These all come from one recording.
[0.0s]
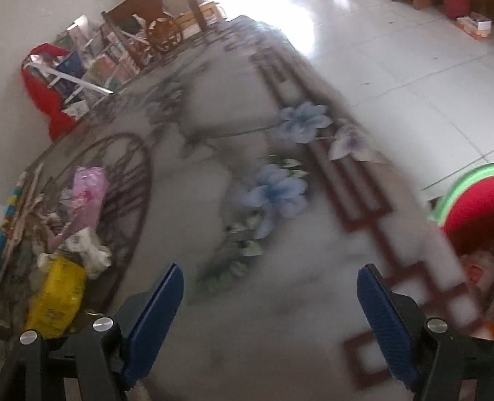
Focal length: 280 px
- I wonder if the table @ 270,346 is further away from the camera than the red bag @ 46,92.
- no
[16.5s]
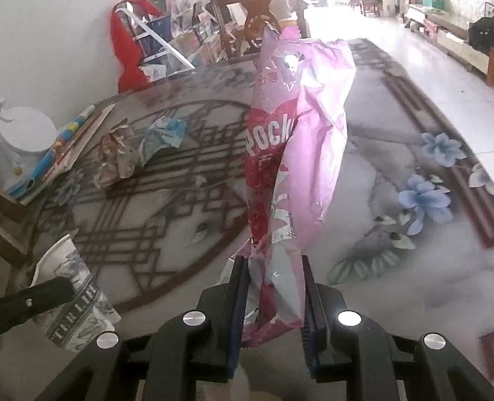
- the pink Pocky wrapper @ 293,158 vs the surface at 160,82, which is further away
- the surface at 160,82
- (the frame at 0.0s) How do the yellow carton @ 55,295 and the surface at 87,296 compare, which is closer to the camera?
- the yellow carton @ 55,295
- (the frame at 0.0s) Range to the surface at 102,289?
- ~11.4 inches
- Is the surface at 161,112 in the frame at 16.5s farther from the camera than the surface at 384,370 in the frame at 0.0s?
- yes
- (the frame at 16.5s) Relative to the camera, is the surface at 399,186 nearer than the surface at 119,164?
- yes
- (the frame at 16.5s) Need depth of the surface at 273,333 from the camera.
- ~3.8 inches
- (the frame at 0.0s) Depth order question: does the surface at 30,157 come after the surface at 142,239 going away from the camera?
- yes
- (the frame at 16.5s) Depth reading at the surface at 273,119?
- ~4.7 inches
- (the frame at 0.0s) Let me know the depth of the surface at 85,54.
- ~46.6 inches
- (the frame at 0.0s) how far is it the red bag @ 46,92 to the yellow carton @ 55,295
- ~45.1 inches
